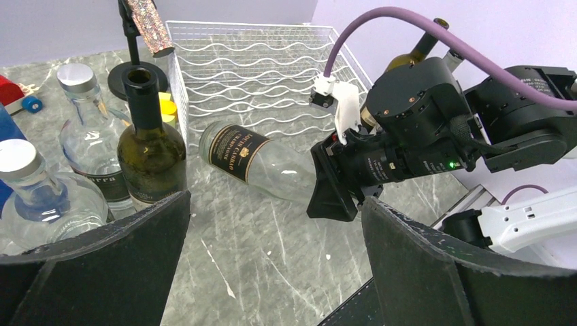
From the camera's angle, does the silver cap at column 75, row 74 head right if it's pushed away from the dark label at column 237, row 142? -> no
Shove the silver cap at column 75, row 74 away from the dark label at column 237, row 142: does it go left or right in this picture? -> left
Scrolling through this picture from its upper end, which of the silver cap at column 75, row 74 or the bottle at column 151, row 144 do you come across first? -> the silver cap
